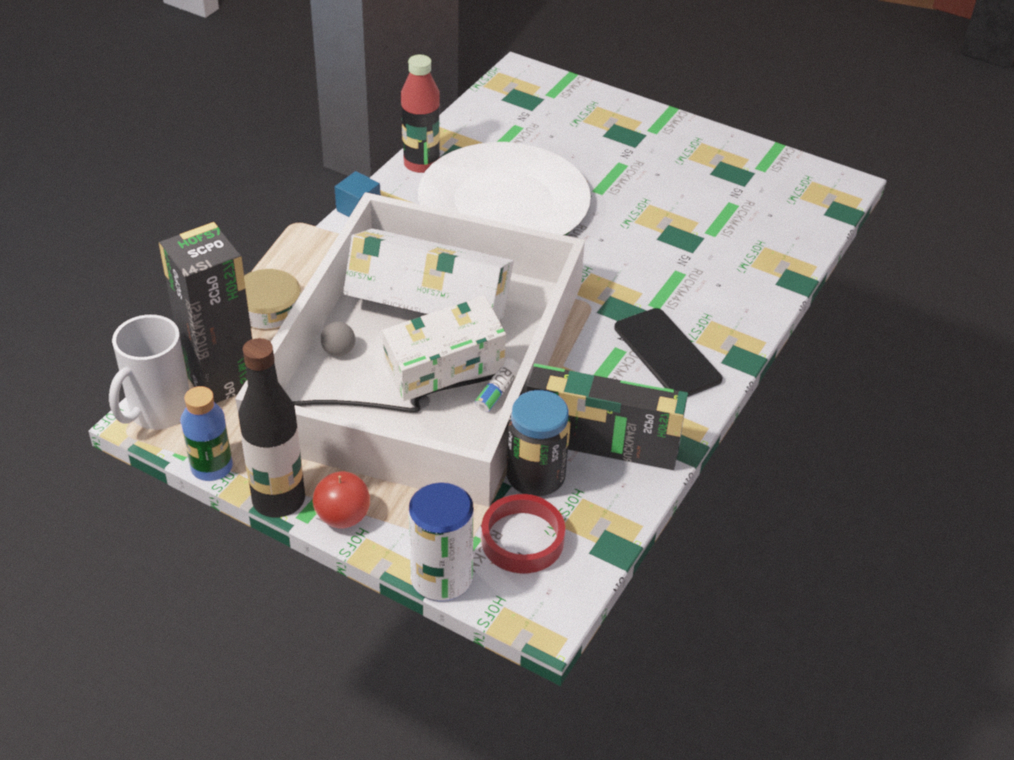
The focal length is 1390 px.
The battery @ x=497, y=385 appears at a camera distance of 1.65 m.
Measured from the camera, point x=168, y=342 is 1.62 m away.
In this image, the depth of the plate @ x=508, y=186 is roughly 1.97 m.
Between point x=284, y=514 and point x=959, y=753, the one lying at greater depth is point x=959, y=753.
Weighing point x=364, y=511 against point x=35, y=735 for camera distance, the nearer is point x=364, y=511.
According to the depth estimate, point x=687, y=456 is 1.62 m from the camera.
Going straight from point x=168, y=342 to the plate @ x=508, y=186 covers 0.58 m.
